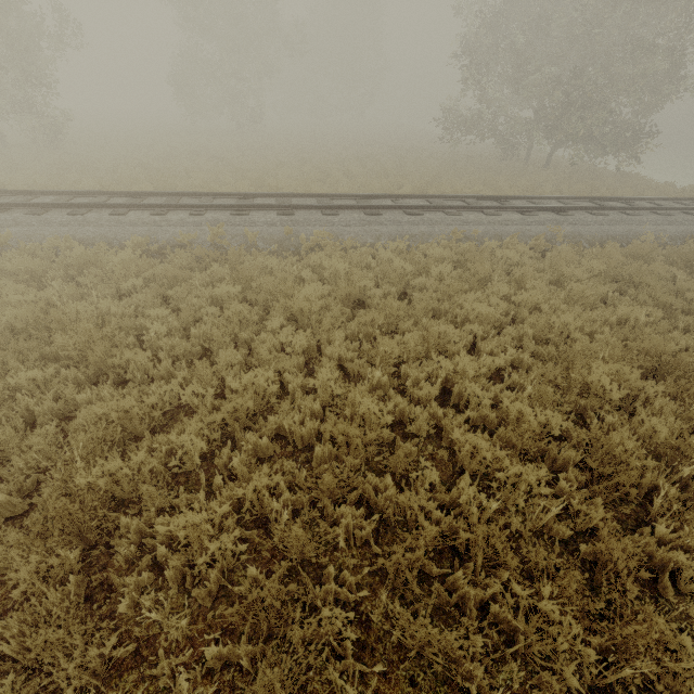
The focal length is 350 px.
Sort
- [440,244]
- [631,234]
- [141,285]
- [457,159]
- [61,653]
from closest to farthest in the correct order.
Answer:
[61,653] → [141,285] → [440,244] → [631,234] → [457,159]

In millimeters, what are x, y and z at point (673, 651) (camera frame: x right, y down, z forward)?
(2803, 2607, 2975)

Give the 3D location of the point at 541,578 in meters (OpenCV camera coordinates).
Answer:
(1.90, 2.26, 3.38)

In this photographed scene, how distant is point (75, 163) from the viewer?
17547mm

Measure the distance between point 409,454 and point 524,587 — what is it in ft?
5.73

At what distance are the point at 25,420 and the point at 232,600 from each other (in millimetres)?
3750

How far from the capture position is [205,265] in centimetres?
895

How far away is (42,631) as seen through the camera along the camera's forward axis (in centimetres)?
244

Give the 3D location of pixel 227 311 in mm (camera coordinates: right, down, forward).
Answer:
(-2072, -609, 6000)

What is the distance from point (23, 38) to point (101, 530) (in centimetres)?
2526

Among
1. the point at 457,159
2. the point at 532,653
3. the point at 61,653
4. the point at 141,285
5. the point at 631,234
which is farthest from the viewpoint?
the point at 457,159

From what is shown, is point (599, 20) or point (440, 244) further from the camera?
point (599, 20)

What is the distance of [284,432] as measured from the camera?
4.63 m

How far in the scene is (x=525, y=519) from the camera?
386cm

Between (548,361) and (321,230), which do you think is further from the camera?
(321,230)

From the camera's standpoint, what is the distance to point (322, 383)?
5016mm

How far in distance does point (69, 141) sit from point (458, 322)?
27665mm

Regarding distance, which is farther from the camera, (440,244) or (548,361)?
(440,244)

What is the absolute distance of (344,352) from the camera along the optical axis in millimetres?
5785

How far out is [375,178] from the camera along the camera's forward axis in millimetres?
18656

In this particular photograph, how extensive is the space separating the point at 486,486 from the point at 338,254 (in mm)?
5765

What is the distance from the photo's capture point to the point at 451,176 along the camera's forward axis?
64.5 feet
